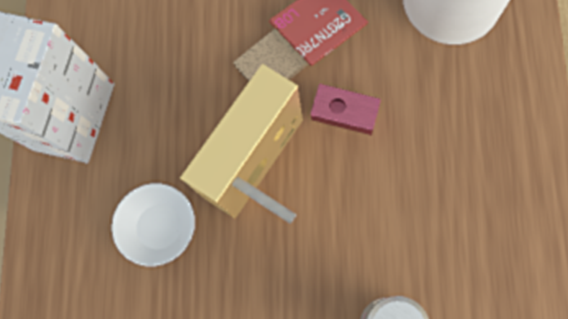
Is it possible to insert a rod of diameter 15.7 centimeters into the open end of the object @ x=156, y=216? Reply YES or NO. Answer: NO
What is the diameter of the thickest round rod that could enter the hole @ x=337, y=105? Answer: 1.8 centimeters
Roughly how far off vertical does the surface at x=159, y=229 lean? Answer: 90 deg
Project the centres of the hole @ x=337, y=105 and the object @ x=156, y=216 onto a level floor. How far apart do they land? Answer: 22.2 centimeters
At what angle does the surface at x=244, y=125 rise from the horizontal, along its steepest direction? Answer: 0 deg
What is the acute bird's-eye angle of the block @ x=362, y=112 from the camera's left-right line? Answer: 16 deg
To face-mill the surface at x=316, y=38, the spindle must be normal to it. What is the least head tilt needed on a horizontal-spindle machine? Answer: 80 deg
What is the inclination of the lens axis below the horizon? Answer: 77 deg
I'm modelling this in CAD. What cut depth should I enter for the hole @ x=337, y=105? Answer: 1.2 centimeters
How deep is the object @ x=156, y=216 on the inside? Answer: 2.2 centimeters
